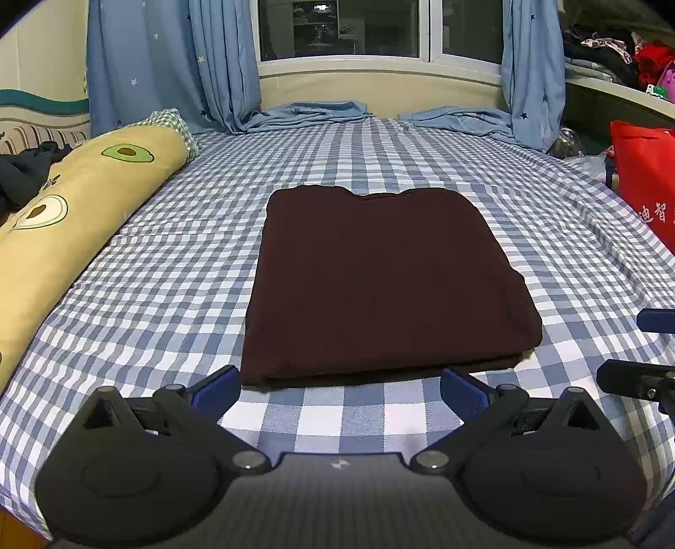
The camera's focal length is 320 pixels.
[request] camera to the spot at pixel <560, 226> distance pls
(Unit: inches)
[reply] about 18.3 inches
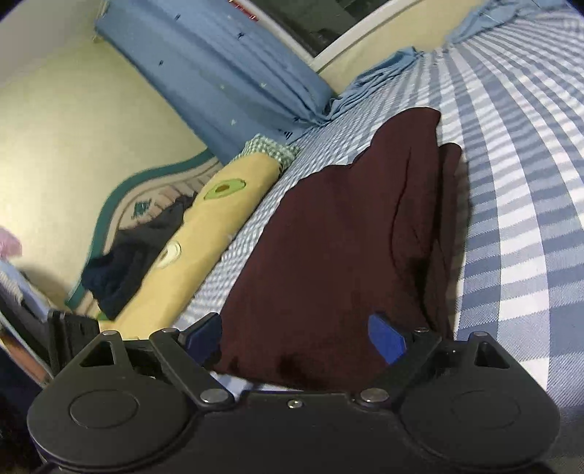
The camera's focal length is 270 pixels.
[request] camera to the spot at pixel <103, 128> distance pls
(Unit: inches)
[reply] about 49.0 inches
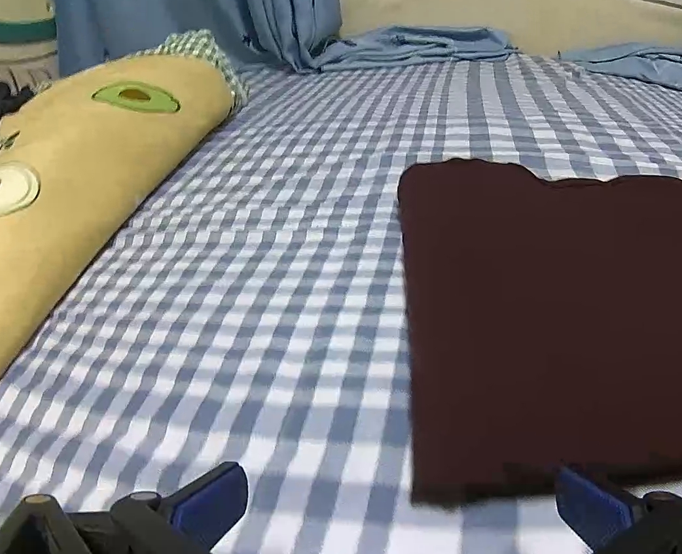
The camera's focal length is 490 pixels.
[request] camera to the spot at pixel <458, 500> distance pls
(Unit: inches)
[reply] about 8.3 inches
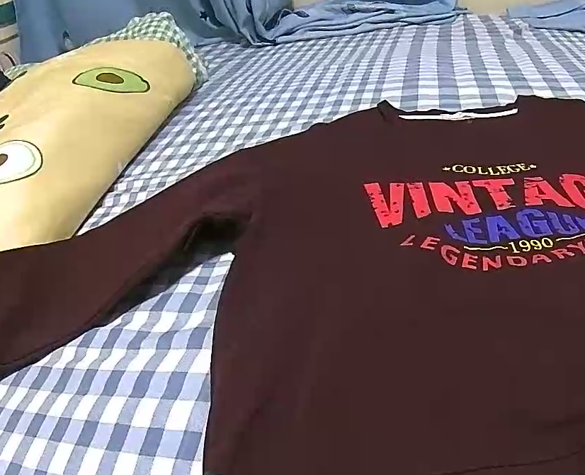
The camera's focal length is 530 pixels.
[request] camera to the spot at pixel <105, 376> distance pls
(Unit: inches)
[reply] about 15.8 inches
